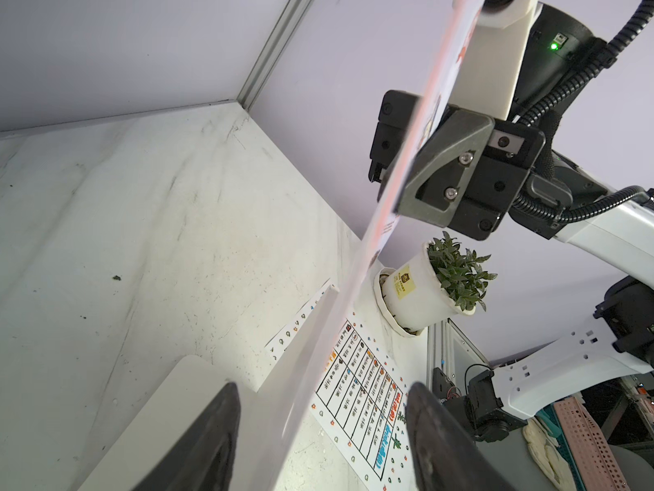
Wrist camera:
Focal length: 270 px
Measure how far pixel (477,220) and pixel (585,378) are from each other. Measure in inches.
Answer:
Approximately 14.6 in.
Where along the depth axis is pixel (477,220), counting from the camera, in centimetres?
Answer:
Somewhere near 18.1 cm.
